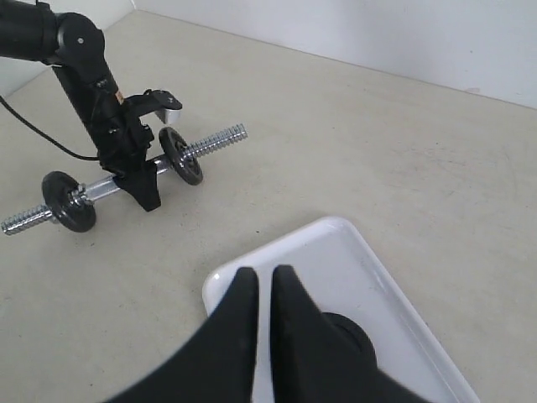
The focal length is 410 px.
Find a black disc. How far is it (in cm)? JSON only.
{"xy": [75, 217], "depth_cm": 52.8}
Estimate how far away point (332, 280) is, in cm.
46.9
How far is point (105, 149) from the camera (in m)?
0.49
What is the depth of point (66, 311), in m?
0.52
